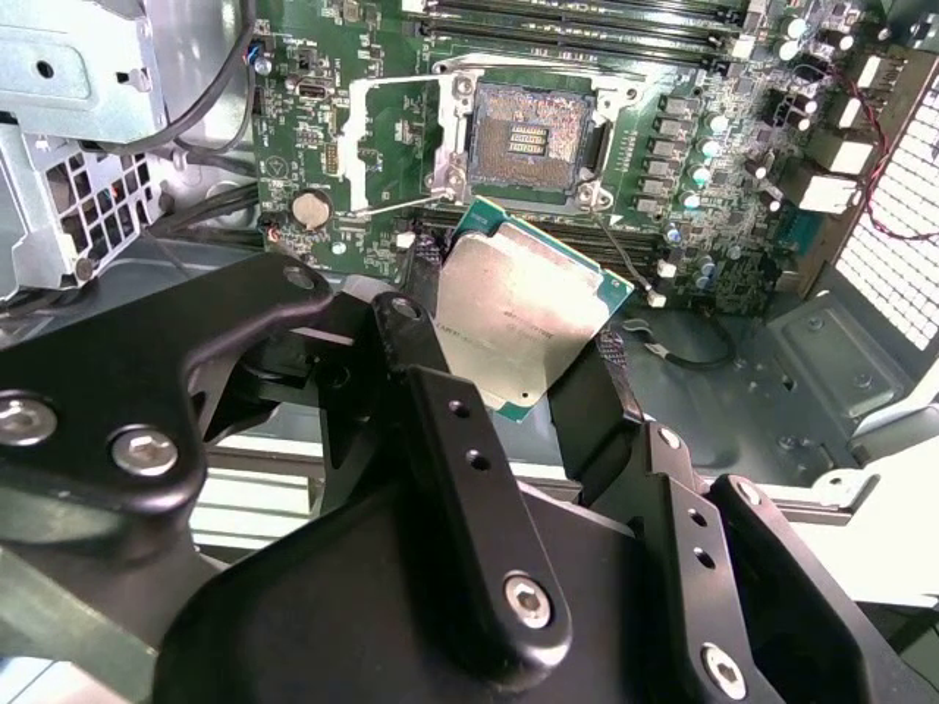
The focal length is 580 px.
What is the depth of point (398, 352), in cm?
10.1
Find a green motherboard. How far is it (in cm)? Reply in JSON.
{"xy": [653, 125], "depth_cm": 29.2}
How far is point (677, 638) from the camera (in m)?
0.069
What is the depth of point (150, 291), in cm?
31.5
